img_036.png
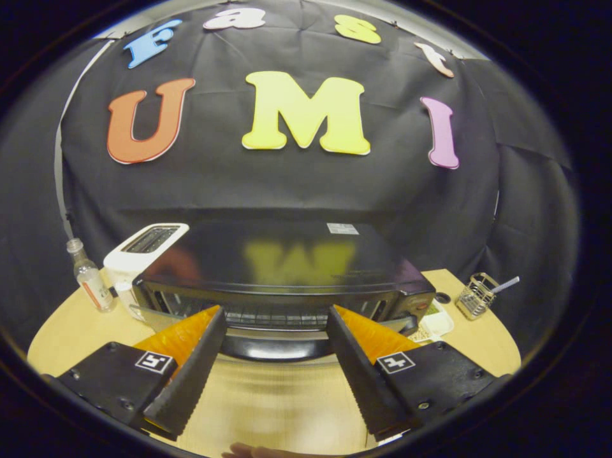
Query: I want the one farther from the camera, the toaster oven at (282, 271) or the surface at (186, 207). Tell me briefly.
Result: The surface at (186, 207) is farther.
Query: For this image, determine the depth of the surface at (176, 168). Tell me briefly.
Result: Maybe 0.434 m.
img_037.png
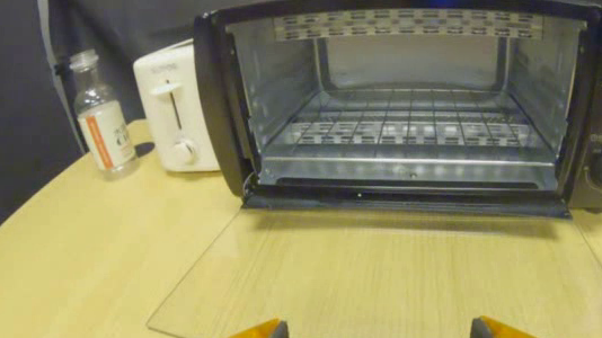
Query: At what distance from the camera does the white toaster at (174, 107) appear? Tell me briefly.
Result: Roughly 0.367 m from the viewpoint.
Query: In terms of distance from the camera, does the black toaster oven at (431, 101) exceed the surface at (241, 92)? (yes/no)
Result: yes
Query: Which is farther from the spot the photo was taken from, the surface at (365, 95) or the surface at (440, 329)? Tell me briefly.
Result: The surface at (365, 95) is deeper.
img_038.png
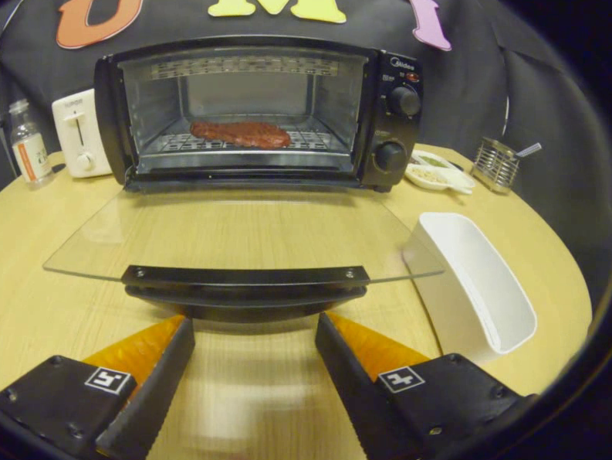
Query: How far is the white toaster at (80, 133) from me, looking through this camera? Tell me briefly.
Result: 0.205 m or so.
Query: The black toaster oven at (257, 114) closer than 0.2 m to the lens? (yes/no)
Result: no
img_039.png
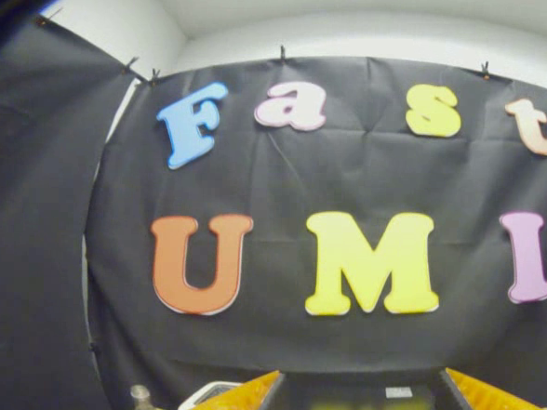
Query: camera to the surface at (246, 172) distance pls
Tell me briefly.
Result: I'd say 0.875 m.
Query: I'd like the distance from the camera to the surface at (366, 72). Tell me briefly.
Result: Around 0.930 m.
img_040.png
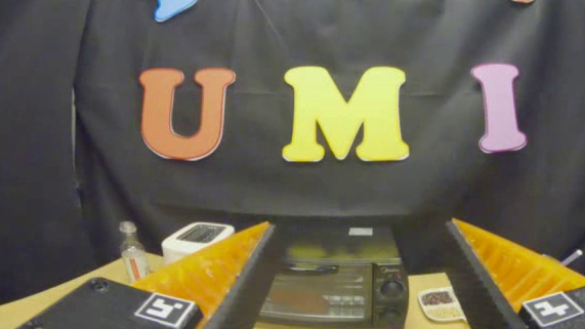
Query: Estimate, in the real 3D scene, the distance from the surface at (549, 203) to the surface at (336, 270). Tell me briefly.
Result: Somewhere around 0.729 m.
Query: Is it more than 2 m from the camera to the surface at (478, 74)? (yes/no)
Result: no
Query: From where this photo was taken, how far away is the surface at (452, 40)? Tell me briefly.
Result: 0.802 m from the camera.
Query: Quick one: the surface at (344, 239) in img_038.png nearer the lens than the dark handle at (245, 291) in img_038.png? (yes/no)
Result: no
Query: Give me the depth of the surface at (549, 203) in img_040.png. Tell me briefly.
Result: Maybe 0.765 m.
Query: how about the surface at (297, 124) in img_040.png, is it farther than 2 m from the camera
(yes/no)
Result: no
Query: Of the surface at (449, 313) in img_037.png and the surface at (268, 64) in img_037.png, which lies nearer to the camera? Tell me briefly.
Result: It's the surface at (449, 313) in img_037.png.
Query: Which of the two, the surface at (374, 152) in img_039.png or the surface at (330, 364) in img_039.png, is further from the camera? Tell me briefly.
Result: I'd go with the surface at (374, 152) in img_039.png.
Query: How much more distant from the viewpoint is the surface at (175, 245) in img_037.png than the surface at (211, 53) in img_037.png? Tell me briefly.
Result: 0.053 m more distance.
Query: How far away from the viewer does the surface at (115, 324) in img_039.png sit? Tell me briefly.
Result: 0.773 m or so.
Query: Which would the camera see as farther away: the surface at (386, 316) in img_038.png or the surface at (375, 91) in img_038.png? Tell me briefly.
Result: My answer is the surface at (375, 91) in img_038.png.
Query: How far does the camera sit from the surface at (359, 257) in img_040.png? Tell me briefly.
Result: Close to 0.538 m.
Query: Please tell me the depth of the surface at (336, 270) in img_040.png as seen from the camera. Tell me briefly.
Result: Estimated at 0.509 m.
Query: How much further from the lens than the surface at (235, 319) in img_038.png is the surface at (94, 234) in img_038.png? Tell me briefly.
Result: by 0.060 m
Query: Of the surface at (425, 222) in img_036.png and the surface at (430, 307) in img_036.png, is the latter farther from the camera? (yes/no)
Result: no
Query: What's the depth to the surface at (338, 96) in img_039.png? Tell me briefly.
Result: About 0.917 m.
